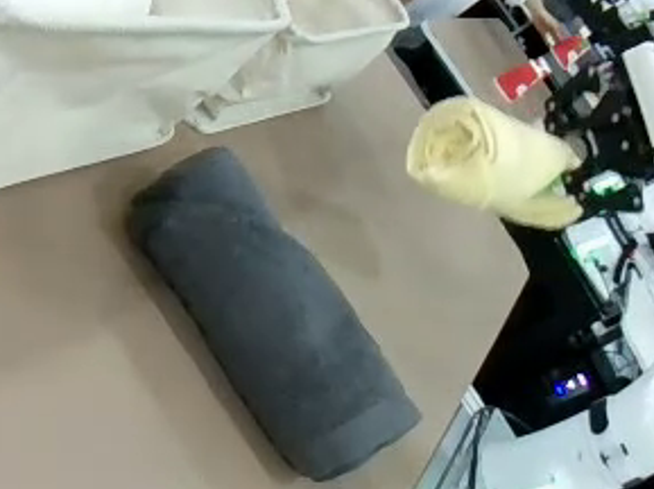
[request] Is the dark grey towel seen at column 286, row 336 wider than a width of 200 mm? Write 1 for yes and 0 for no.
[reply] 0
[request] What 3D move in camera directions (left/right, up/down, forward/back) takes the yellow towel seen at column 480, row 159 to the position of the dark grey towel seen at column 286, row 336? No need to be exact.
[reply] 157 mm left, 131 mm down, 130 mm back
